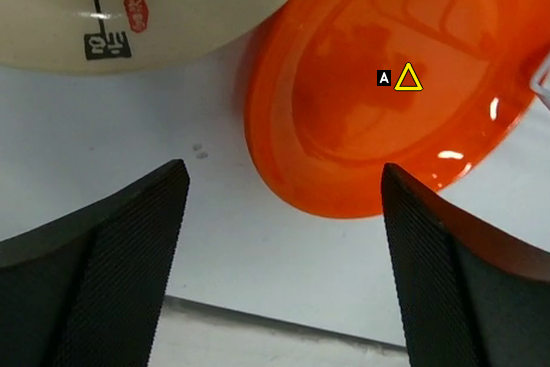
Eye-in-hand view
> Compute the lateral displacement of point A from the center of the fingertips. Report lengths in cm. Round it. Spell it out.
Right five centimetres.
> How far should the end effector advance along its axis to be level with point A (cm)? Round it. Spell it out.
Six centimetres.
